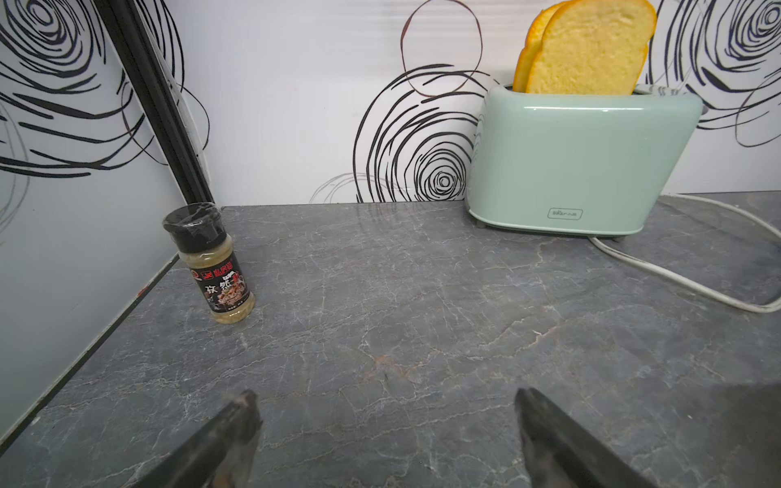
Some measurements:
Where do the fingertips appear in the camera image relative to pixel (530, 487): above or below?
above
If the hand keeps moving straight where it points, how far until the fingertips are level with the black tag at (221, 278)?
about 0.145 m
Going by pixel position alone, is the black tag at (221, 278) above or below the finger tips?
above
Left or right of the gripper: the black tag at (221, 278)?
left
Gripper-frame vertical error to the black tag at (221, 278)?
0.047 m down
